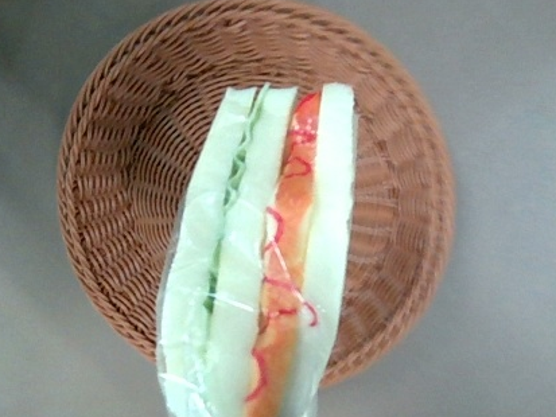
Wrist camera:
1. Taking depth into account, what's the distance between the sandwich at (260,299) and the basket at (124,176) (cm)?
33.2 cm
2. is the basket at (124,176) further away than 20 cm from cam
yes
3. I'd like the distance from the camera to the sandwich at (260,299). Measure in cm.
13.1 cm
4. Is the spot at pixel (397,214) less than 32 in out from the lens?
yes
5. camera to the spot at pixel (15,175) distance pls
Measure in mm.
475 mm
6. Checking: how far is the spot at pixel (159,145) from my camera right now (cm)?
42.9 cm
